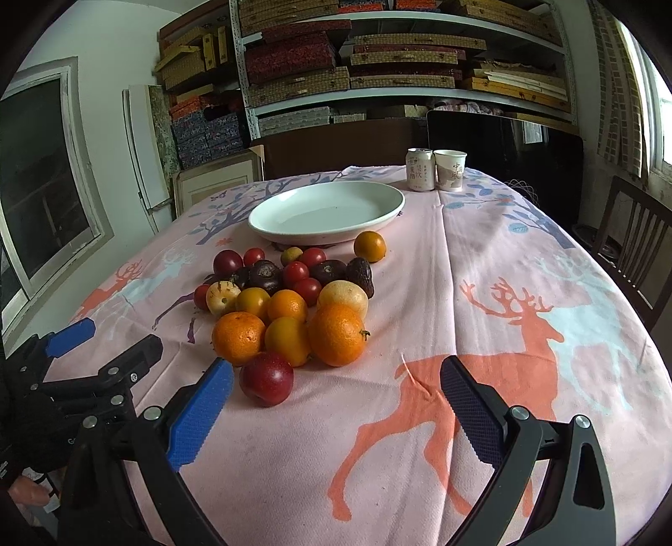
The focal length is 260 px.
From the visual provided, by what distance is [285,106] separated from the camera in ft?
3.579

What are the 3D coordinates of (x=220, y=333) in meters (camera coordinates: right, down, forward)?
(-0.093, 0.037, 0.188)

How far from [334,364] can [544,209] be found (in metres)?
1.466

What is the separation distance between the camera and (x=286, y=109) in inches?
45.08

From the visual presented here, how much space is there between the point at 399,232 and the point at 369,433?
0.290m

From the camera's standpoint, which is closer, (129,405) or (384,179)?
(129,405)

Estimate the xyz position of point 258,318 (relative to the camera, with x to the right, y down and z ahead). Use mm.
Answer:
(-65, 27, 207)

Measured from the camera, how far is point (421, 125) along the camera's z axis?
1.044m

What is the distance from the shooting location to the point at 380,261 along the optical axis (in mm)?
308

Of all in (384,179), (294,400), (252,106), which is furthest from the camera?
(252,106)

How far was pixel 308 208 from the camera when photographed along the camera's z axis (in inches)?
18.41

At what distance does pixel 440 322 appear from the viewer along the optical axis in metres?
0.211

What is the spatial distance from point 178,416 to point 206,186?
1.560m

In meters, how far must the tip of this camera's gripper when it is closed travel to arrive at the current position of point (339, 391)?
0.056

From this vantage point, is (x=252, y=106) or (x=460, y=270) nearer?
(x=460, y=270)

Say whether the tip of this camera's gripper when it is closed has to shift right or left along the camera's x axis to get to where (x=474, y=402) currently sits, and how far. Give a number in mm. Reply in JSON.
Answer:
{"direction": "right", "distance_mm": 47}

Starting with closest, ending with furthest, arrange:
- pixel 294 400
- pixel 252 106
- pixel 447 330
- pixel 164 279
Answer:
pixel 294 400 < pixel 447 330 < pixel 164 279 < pixel 252 106

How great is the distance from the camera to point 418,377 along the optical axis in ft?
0.561

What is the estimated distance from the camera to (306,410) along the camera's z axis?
16.1 centimetres

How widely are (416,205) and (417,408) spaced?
0.379 metres

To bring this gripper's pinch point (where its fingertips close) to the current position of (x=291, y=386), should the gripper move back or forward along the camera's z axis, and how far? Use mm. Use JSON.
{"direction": "forward", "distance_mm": 38}

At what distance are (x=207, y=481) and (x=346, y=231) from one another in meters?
0.290

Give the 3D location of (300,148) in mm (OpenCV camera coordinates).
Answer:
(-196, -719, 1205)

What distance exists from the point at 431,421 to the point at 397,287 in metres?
0.149

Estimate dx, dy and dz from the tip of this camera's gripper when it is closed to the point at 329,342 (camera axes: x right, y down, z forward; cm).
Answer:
(-0.7, 0.2, 4.6)

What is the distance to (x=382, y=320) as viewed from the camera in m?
0.227

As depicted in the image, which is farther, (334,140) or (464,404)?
(334,140)
